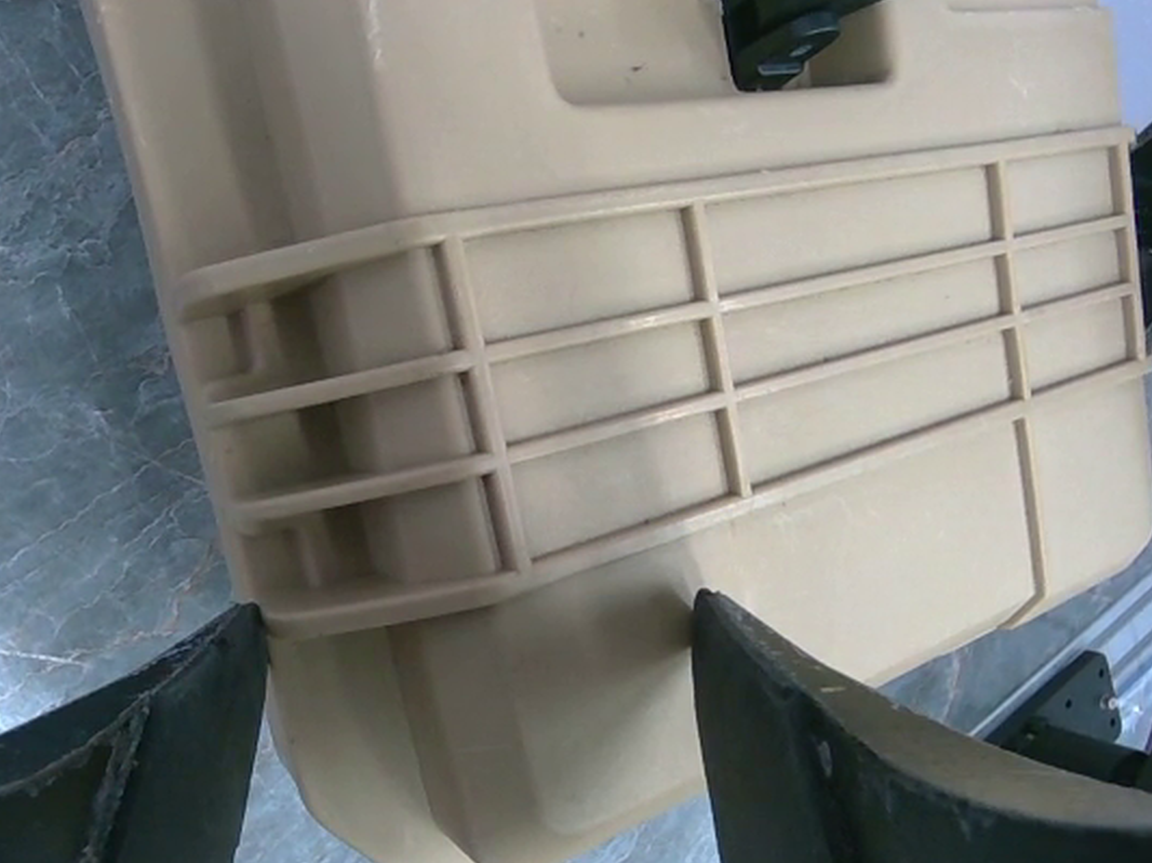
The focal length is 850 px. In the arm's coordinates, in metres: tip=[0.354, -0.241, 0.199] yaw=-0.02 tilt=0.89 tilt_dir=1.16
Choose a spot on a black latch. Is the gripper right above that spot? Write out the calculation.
Black latch: pixel (777, 27)
Where the gripper would land: (479, 622)
Offset right in the image ≈ 0.063 m
Offset up in the image ≈ 0.112 m
Image right, in the arm's axes = (cos(yaw), sin(yaw)) = (cos(-0.02), sin(-0.02)) = (1.000, -0.020)
Image up, in the arm's axes = (-sin(yaw), cos(yaw)) = (0.020, 1.000)
Move = offset right × image right + offset up × image up = 0.063 × (1.000, -0.020) + 0.112 × (0.020, 1.000) = (0.065, 0.111) m
New position = tip + move = (0.354, -0.241) + (0.065, 0.111) = (0.419, -0.130) m
Length of the move = √(0.065² + 0.111²) = 0.129 m
Lined up (within 0.02 m)? 0.129 ≥ 0.02, so no
